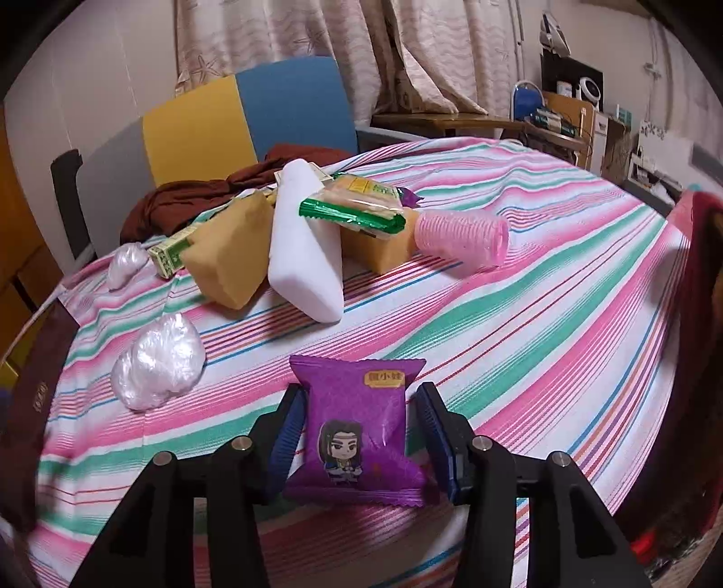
Input: I need to know which of the white foam block at pixel x=303, y=253 and the purple snack packet at pixel x=357, y=425 is farther from the camera. Answer in a sentence.
Output: Checking the white foam block at pixel x=303, y=253 against the purple snack packet at pixel x=357, y=425, the farther from the camera turns out to be the white foam block.
Input: Is the green cracker packet at pixel x=355, y=214 further back in the scene than the pink roller at pixel x=461, y=238?
Output: no
Input: Determine whether the striped tablecloth at pixel x=520, y=317 is positioned at a distance of less than 10 cm from the camera.
Output: no
Input: Tell me the distance between the pink roller at pixel x=461, y=238 and the point at x=236, y=403. Answer in a sentence.
Output: distance from the pink roller at pixel x=461, y=238 to the point at x=236, y=403 is roughly 17.4 cm
